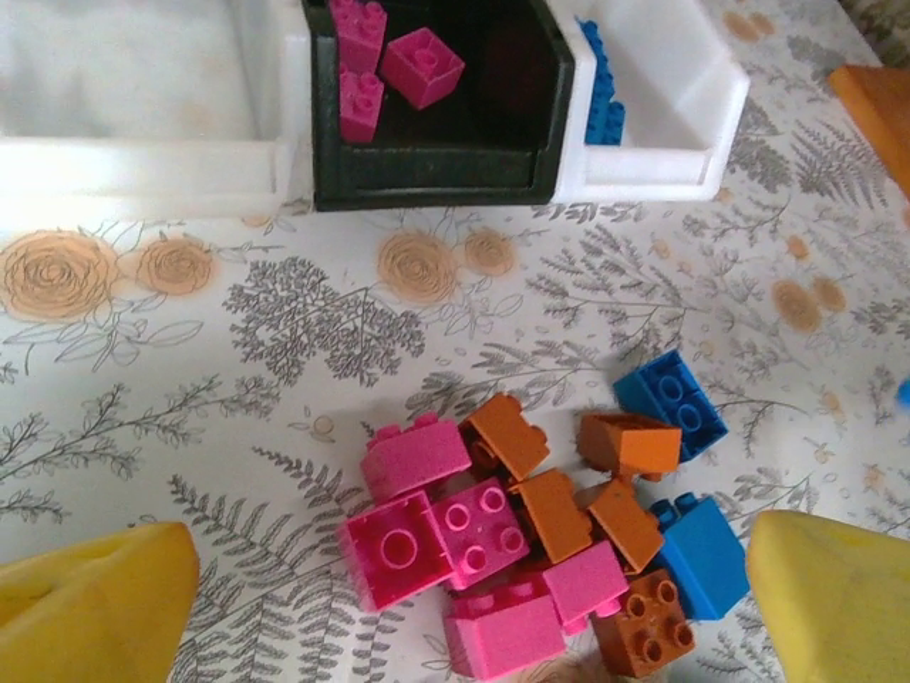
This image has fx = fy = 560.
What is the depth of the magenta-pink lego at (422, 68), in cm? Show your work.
True size: about 4.0 cm
Endpoints: (393, 40), (448, 94)
Apparent size = sqrt((448 - 393)^2 + (94 - 40)^2) = 77 px
Distance from the camera = focal length * true size / apparent size = 560 * 4.0 / 77 = 29.1 cm
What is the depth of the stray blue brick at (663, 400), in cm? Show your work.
True size: about 4.7 cm
Endpoints: (642, 368), (699, 453)
Apparent size = sqrt((699 - 642)^2 + (453 - 368)^2) = 102 px
Distance from the camera = focal length * true size / apparent size = 560 * 4.7 / 102 = 25.8 cm
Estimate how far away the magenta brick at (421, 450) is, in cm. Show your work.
True size: about 4.0 cm
Endpoints: (362, 472), (460, 436)
Apparent size = sqrt((460 - 362)^2 + (472 - 436)^2) = 104 px
Distance from the camera = focal length * true size / apparent size = 560 * 4.0 / 104 = 21.5 cm
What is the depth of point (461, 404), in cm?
24.8
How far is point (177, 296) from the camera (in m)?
0.223
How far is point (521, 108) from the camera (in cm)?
27.9
